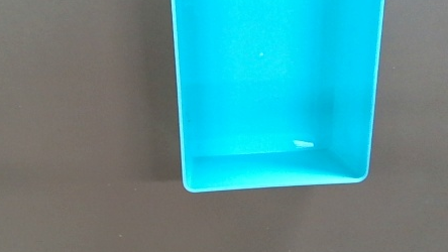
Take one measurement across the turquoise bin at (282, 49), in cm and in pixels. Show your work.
True span: about 25.8 cm
Endpoints: (176, 56), (379, 44)
Apparent span = sqrt((379 - 176)^2 + (56 - 44)^2) = 203 px
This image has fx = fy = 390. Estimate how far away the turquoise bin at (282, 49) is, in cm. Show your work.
Distance from the camera = focal length * true span / apparent span = 390 * 25.8 / 203 = 49.6 cm
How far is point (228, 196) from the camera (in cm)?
62.9
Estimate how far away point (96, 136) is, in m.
0.602
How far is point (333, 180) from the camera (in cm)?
49.4
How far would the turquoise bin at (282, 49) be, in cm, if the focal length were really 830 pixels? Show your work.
Distance from the camera = focal length * true span / apparent span = 830 * 25.8 / 203 = 105.5 cm
